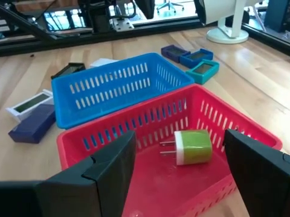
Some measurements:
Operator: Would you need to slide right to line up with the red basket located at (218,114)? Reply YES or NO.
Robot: YES
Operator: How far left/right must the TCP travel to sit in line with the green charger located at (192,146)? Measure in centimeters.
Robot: About 1.5 cm to the right, I think.
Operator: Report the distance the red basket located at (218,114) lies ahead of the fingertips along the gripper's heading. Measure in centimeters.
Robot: About 9.3 cm along the axis.
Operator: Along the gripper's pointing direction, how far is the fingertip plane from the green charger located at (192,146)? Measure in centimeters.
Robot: Estimated 7.2 cm.
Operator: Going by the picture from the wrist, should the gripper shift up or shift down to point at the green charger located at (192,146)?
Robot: The answer is down.
